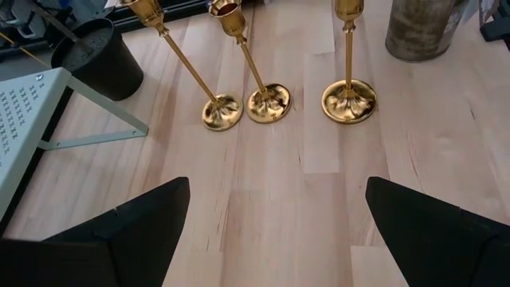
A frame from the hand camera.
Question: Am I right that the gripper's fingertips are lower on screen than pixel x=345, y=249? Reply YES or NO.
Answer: NO.

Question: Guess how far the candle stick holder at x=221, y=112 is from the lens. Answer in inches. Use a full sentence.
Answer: The depth of the candle stick holder at x=221, y=112 is 14.7 inches.

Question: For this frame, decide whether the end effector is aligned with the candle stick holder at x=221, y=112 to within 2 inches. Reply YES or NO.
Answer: NO.

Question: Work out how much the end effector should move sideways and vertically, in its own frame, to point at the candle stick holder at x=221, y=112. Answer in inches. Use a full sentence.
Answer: To center the candle stick holder at x=221, y=112 on the tool axis, the gripper moves 2.4 inches to the left and 1.1 inches down.

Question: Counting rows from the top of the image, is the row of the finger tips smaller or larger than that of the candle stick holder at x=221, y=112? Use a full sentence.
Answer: The row number is larger for the finger tips.

